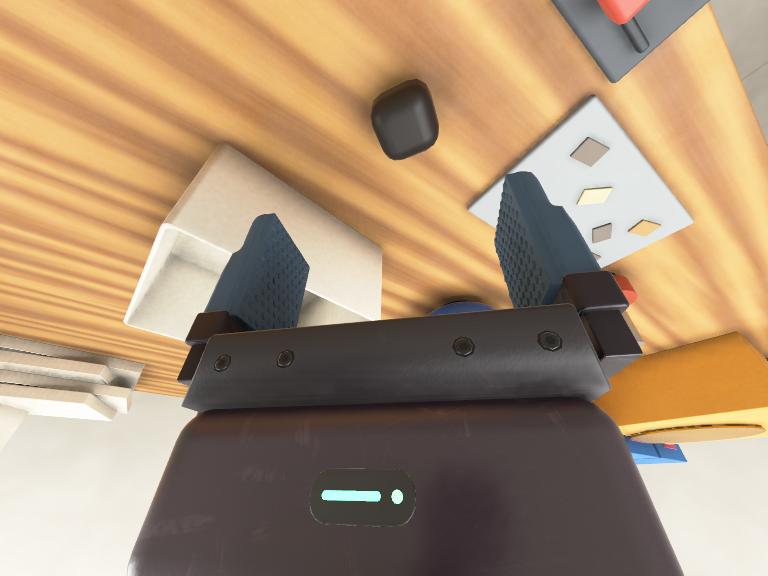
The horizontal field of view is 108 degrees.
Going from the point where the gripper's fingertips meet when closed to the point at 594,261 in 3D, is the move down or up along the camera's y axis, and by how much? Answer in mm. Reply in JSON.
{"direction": "down", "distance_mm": 20}

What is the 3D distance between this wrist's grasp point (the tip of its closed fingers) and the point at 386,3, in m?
0.161

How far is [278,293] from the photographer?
0.117 meters

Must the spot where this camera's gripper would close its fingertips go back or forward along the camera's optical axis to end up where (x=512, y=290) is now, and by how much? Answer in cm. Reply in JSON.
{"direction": "back", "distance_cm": 1.9}

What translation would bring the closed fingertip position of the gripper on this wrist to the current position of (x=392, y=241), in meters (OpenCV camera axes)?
(0.008, -0.031, 0.218)

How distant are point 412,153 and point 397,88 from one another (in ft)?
0.145

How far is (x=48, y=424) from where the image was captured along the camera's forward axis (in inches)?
61.73

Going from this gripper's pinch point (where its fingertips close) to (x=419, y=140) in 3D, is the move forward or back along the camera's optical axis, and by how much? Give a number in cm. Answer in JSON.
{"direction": "forward", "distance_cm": 8.2}

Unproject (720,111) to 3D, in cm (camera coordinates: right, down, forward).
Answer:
(27.1, -14.2, 22.4)

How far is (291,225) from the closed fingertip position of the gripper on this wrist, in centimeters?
16.2

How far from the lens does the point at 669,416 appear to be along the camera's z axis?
1.828ft

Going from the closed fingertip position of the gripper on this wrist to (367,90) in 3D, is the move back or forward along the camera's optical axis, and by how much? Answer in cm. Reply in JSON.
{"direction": "forward", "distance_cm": 8.7}

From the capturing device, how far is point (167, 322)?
327 mm

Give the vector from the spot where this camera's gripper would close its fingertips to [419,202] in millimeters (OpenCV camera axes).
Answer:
(35, -64, 171)

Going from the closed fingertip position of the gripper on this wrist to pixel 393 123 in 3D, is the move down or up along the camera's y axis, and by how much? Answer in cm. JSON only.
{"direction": "up", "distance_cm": 9.1}

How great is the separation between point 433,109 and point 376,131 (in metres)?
0.044

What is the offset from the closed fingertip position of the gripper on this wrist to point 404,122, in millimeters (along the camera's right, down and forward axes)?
(12, -92, 72)

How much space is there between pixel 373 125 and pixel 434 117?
0.149 feet

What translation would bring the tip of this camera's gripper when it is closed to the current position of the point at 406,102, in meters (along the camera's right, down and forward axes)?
(0.013, -0.101, 0.064)

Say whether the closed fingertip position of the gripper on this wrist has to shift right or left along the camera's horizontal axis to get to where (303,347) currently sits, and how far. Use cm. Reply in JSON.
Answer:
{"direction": "left", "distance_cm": 2.3}
